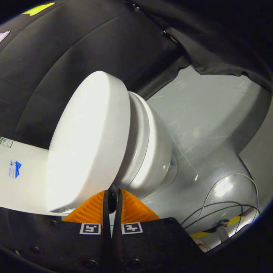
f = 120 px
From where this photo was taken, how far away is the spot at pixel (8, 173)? 24.4 cm
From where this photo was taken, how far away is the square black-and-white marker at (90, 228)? 5.5 cm
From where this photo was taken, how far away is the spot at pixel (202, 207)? 37.5 cm
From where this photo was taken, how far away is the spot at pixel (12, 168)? 27.4 cm
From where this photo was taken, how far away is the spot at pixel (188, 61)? 65.3 cm
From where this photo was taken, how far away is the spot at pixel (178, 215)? 40.9 cm
